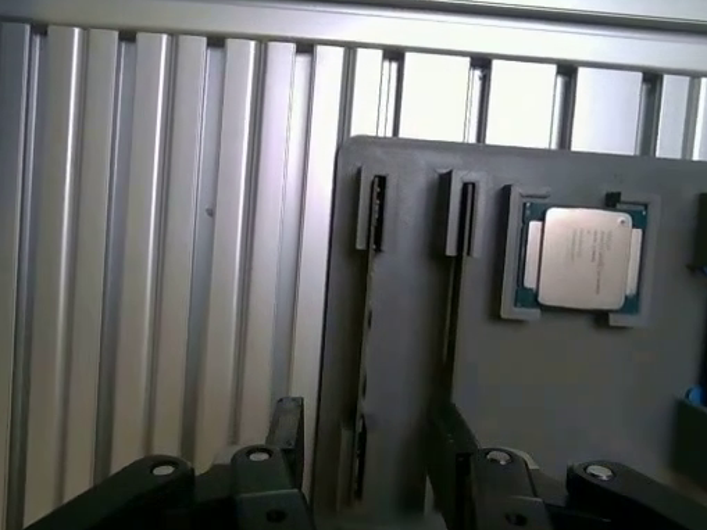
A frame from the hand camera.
point-to-point distance the surface at (468, 63)–the ram seen at (366, 321) ... 126 millimeters
the ram seen at (366, 321) depth estimate ... 239 millimeters
distance camera to the processor chip seen at (579, 258) ... 235 millimeters
true distance the processor chip seen at (579, 258) to the grey holder seen at (413, 279) ... 70 millimeters
lens-to-surface at (139, 285) distance ... 245 millimeters
lens-to-surface at (468, 63) distance ... 249 millimeters
